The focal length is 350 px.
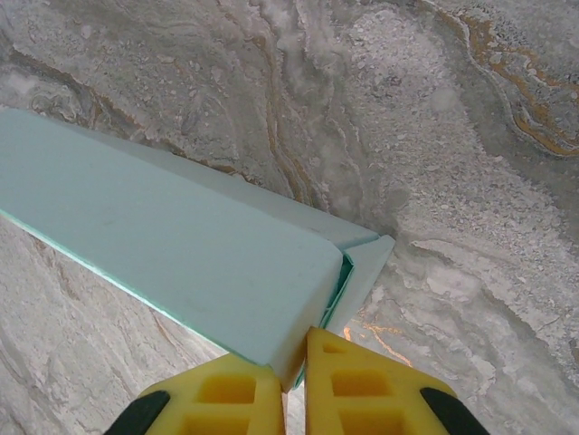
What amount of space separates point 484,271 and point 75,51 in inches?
12.64

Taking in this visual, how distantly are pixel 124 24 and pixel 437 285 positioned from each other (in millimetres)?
273

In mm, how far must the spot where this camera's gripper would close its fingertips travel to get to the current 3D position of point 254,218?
37

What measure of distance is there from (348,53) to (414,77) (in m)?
0.039

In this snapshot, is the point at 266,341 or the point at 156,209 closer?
the point at 266,341

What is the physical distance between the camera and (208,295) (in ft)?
0.272

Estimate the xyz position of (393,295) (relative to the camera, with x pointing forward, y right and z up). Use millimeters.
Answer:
(188, 55, -41)

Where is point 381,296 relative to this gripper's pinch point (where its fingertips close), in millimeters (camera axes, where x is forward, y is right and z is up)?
(97, 48, -7)

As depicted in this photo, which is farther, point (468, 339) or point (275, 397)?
point (468, 339)

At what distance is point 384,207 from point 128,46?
0.213 meters

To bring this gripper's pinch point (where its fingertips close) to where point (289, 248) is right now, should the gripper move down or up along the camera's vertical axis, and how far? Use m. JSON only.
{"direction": "up", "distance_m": 0.028}

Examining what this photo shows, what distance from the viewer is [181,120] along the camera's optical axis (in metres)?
0.236

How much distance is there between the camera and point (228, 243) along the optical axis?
92mm

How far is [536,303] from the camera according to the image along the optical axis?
0.164m

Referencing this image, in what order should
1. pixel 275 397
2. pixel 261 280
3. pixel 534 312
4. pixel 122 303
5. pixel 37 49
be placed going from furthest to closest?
pixel 37 49 → pixel 122 303 → pixel 534 312 → pixel 261 280 → pixel 275 397

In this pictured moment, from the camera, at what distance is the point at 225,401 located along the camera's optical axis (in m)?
0.072

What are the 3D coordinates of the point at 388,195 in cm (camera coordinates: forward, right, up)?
(18.8, 5.2, 1.2)

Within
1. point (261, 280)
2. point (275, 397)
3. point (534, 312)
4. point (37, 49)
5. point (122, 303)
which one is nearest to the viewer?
point (275, 397)

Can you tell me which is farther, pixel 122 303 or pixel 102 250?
pixel 122 303

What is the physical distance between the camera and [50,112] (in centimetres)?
28.3

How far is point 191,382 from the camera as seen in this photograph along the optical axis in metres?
0.069

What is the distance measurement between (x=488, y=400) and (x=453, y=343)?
3.1 cm

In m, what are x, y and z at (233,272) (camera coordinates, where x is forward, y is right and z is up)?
(0.087, -0.014, -0.013)

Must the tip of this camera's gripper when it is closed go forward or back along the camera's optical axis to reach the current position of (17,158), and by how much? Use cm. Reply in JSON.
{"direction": "forward", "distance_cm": 2.5}

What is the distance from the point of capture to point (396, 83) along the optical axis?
7.31 inches

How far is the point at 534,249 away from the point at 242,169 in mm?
161

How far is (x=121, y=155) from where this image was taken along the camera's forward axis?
0.118 meters
